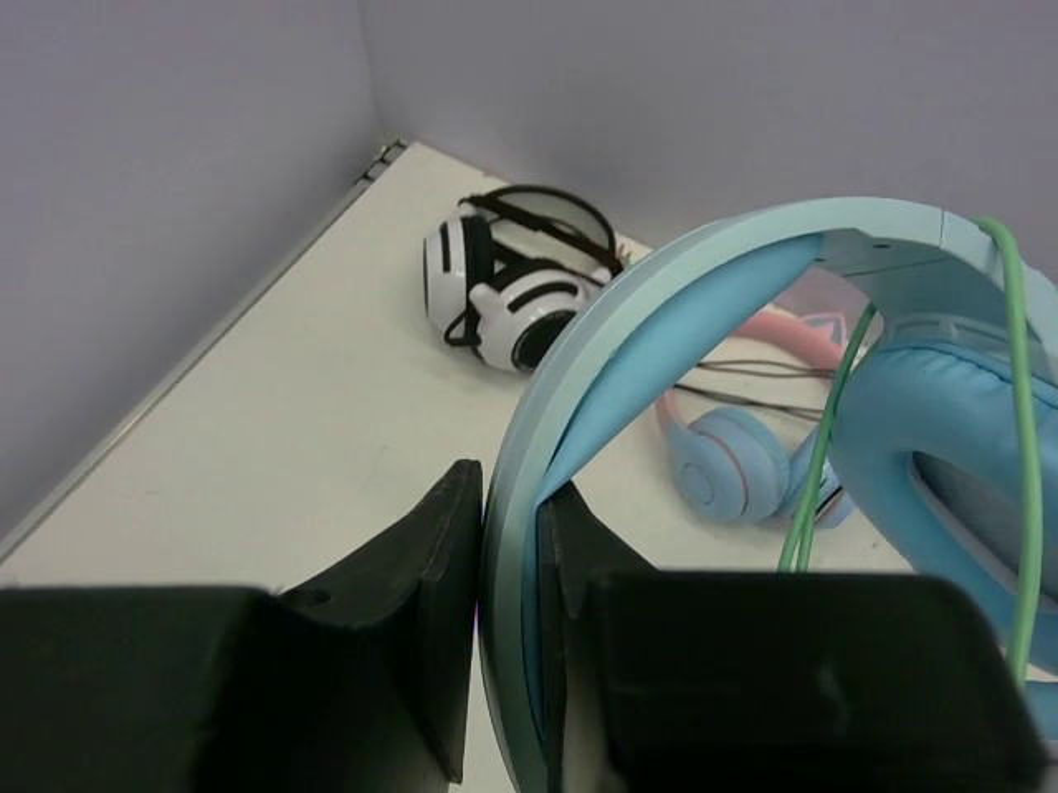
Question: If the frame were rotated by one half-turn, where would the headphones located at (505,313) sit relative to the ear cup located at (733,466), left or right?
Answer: right

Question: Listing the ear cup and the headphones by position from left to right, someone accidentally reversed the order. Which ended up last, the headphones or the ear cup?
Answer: the headphones

